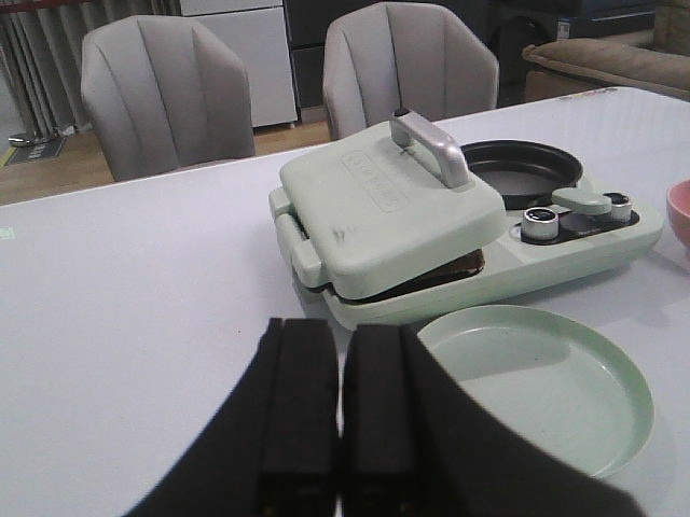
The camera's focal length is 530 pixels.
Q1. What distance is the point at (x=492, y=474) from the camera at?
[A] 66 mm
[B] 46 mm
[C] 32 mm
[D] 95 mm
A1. [A]

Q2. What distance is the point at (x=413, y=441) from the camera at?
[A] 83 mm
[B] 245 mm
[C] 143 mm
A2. [A]

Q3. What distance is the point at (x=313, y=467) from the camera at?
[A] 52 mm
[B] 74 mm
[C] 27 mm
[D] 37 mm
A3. [B]

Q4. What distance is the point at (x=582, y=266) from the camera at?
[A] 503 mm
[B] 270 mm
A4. [A]

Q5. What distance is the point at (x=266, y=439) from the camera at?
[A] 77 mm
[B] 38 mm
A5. [A]

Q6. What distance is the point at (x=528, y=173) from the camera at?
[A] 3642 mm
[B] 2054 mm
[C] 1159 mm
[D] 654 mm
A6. [D]

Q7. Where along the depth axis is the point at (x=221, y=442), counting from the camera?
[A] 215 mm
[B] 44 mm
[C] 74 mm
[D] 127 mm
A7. [C]

